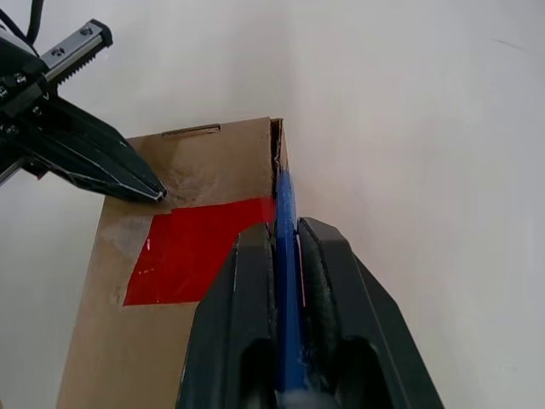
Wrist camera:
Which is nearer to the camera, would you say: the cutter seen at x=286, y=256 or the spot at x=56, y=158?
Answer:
cutter seen at x=286, y=256
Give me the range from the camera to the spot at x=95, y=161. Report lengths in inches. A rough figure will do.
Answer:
6
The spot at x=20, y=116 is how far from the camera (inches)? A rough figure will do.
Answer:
6
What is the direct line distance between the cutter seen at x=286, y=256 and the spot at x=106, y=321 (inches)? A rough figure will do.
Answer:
4
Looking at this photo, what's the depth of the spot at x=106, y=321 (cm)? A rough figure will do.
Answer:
14
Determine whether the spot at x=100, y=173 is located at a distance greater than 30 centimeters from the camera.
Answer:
No
